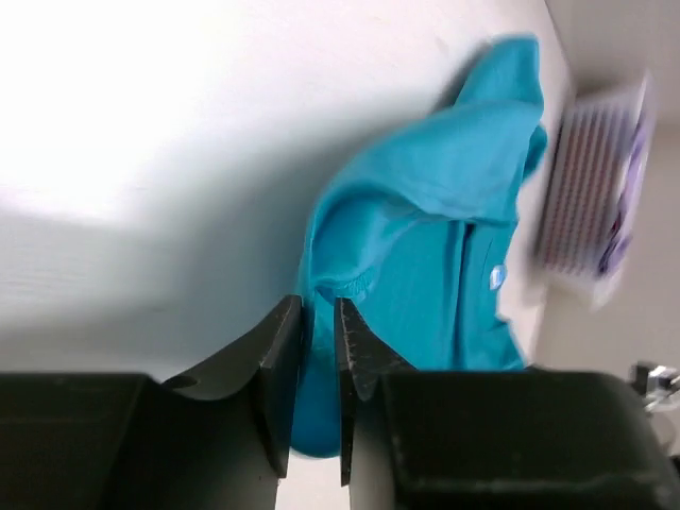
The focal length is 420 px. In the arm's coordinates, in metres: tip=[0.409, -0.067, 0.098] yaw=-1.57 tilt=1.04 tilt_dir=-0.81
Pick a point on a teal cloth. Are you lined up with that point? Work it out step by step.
Teal cloth: at (384, 220)
Spot straight below the gripper: (184, 265)
Gap right in the picture ≈ 0.106 m
Gap up in the picture ≈ 0.013 m
Picture right, in the arm's axes = (cos(yaw), sin(yaw)) = (cos(-1.57), sin(-1.57)) = (0.001, -1.000)
Picture up, in the arm's axes = (-sin(yaw), cos(yaw)) = (1.000, 0.001)
Move = gap right × picture right + gap up × picture up = 0.106 × (0.001, -1.000) + 0.013 × (1.000, 0.001) = (0.013, -0.106) m
Target = tip + move = (0.409, -0.067) + (0.013, -0.106) = (0.422, -0.173) m
Length of the move = √(0.013² + (-0.106)²) = 0.107 m
Lined up (within 0.02 m)? 0.107 ≥ 0.02, so no
